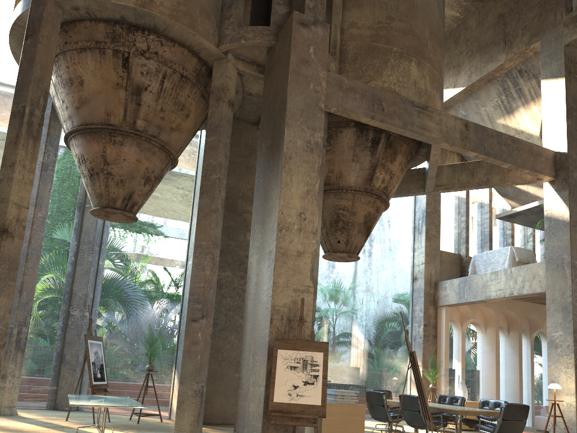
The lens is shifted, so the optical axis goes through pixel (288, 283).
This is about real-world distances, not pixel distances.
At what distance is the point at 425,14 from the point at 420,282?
7.17m

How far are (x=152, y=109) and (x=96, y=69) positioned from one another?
3.31 feet

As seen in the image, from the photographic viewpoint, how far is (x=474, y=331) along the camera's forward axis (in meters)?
57.5

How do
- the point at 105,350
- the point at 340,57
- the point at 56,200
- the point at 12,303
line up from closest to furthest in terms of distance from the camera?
the point at 12,303
the point at 340,57
the point at 105,350
the point at 56,200

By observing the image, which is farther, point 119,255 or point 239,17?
point 119,255

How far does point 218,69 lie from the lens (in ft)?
27.9

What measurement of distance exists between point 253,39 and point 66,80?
10.3 feet

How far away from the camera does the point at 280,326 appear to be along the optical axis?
6.67m

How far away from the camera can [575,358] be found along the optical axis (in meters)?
9.91

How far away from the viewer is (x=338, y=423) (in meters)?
7.27

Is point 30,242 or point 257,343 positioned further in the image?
point 30,242

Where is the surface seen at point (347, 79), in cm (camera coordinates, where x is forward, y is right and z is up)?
(880, 105, 363)

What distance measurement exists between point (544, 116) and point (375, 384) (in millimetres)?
40901

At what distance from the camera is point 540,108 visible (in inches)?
508

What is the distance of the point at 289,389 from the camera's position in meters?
6.05

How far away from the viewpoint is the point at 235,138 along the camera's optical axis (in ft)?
34.9

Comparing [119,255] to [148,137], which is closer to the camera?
[148,137]

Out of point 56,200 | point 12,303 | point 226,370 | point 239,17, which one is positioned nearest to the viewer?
point 12,303

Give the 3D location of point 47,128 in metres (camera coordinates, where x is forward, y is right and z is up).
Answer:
(9.86, -4.80, 3.09)

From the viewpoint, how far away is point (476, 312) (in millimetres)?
15194

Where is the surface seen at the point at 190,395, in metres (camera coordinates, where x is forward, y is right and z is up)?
(7.50, -1.49, -1.70)

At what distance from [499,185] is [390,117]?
383cm

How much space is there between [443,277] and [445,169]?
3962 mm
